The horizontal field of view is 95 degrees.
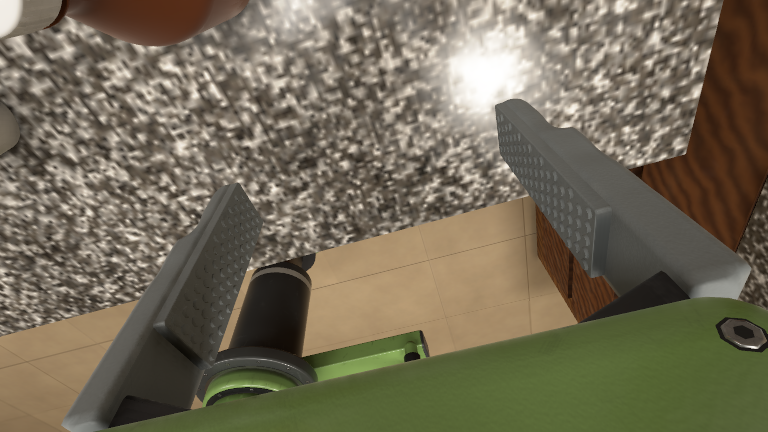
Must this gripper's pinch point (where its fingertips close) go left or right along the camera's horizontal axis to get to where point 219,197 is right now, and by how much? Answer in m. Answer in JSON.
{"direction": "left", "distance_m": 0.057}

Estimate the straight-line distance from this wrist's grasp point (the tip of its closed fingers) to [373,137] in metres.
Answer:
0.172

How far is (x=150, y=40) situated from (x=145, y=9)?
0.026m

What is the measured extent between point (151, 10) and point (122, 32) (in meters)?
0.018

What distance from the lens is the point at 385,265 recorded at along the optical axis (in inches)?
65.78

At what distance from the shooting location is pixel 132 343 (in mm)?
84

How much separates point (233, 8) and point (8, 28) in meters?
0.140

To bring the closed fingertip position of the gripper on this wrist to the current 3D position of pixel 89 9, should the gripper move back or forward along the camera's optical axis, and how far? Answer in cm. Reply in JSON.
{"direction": "back", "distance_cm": 2.1}

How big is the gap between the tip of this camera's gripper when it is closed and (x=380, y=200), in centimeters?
20.4

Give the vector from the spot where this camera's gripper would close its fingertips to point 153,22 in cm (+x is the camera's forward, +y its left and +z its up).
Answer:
(0.4, 9.1, 6.2)

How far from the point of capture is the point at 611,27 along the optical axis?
26.9 centimetres

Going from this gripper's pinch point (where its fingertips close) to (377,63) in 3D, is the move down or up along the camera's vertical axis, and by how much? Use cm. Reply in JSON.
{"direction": "up", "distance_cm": 9.8}

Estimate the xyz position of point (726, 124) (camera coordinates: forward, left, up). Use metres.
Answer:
(0.495, -0.477, 0.128)

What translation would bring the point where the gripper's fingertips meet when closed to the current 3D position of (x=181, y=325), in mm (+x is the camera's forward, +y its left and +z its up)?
(-51, 48, -48)

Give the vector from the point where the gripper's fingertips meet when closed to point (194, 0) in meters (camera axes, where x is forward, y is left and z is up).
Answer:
(0.013, 0.078, 0.076)

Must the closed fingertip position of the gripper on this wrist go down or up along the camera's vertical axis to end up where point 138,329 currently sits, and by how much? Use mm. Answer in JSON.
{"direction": "down", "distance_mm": 47}

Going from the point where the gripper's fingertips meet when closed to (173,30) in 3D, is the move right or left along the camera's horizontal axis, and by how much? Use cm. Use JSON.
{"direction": "left", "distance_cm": 9.0}

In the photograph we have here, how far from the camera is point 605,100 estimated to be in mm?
303

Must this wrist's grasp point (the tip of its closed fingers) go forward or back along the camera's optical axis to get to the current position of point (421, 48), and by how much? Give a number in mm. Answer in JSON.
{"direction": "forward", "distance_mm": 125}

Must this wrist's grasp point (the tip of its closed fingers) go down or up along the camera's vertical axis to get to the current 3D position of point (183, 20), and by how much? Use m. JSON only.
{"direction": "up", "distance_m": 0.069}
